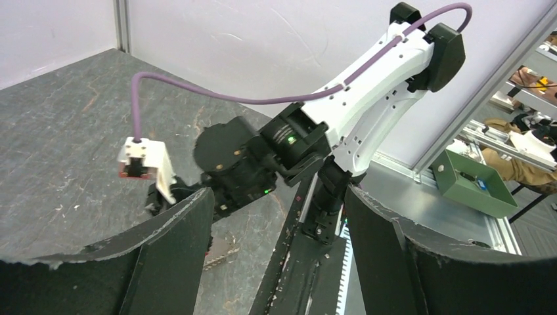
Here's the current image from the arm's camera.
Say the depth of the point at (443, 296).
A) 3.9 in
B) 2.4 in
B

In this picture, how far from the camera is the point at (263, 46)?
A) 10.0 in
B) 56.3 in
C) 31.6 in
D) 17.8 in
C

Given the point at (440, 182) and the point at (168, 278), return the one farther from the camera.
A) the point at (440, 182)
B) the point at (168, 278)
A

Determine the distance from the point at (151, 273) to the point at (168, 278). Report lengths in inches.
0.5 in

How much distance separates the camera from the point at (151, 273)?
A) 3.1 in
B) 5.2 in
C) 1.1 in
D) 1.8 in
A

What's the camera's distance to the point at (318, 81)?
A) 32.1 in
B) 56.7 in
A

